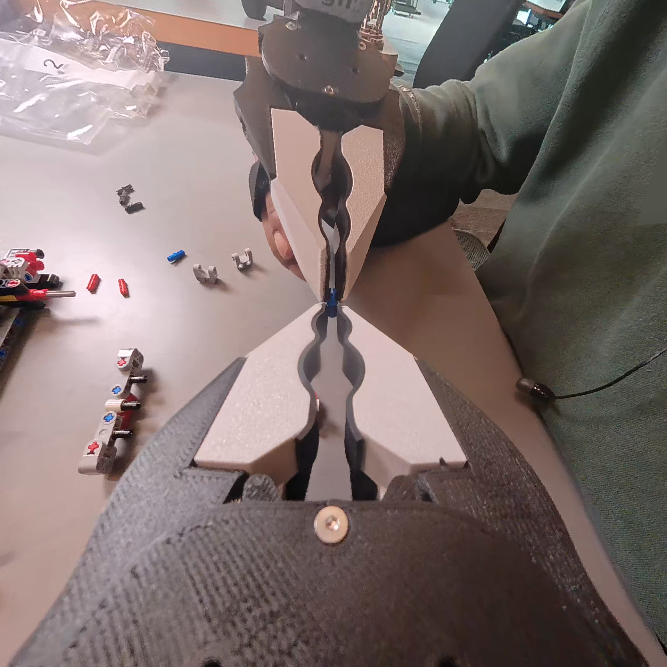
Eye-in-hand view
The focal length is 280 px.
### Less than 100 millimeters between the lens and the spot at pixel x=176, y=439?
Yes

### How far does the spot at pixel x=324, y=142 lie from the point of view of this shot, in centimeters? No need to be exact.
17 centimeters

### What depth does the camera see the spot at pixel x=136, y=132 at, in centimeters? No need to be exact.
35 centimeters

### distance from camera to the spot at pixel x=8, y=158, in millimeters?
286 millimeters

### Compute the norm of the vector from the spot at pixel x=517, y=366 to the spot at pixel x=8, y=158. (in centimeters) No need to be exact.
53 centimeters

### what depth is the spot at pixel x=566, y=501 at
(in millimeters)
182 millimeters

